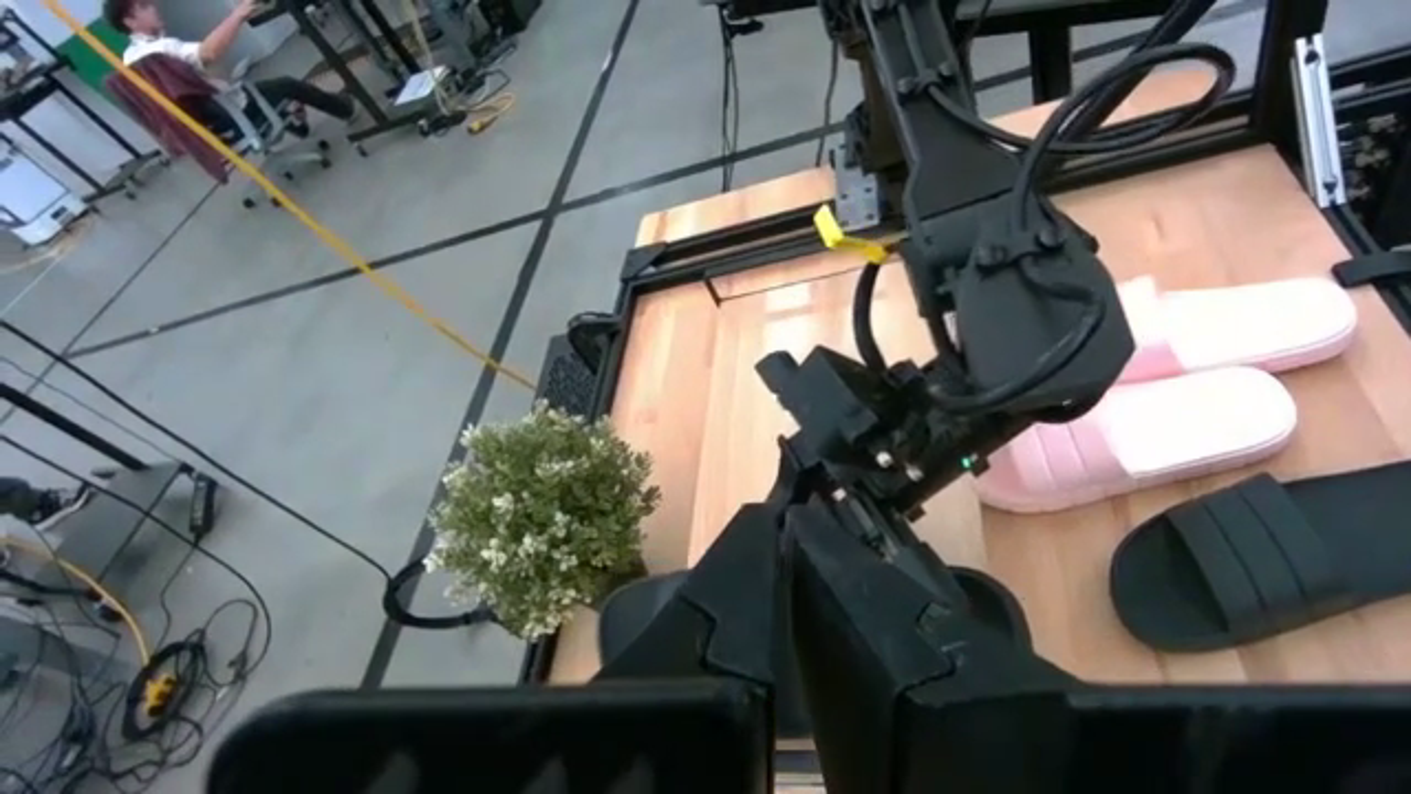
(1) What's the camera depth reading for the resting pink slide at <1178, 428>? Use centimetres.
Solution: 54.0 centimetres
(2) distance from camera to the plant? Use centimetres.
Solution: 52.8 centimetres
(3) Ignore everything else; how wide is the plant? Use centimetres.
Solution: 15.1 centimetres
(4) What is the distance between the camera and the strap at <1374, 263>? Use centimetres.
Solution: 59.1 centimetres
